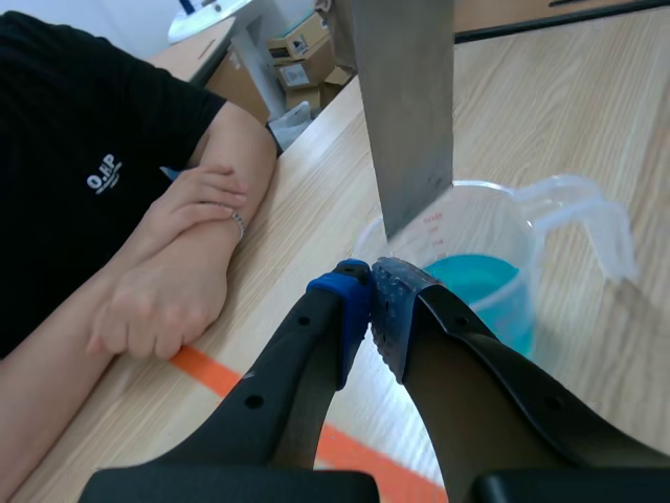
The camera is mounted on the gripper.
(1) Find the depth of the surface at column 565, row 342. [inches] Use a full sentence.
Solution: The distance from the camera to the surface at column 565, row 342 comes out to 9.1 inches.
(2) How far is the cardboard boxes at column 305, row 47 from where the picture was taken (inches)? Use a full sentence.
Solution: The cardboard boxes at column 305, row 47 have a depth from the camera of 72.0 inches.
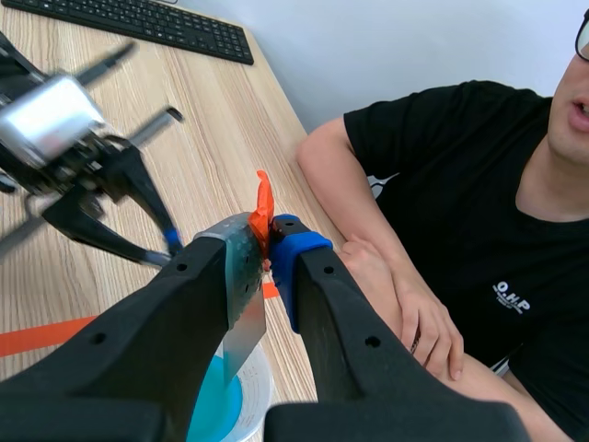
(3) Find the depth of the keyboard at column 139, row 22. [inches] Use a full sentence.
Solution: The distance from the camera to the keyboard at column 139, row 22 comes out to 25.1 inches.
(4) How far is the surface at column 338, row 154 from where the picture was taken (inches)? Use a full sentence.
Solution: The surface at column 338, row 154 has a depth from the camera of 22.8 inches.
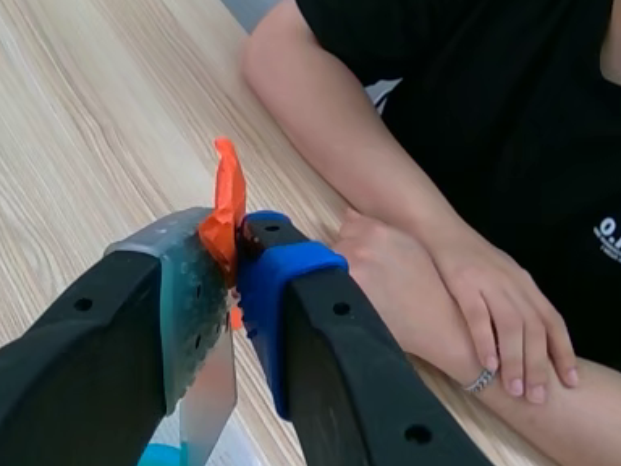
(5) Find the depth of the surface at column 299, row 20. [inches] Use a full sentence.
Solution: The distance from the camera to the surface at column 299, row 20 comes out to 23.1 inches.
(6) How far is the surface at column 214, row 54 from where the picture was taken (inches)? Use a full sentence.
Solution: The surface at column 214, row 54 has a depth from the camera of 25.8 inches.
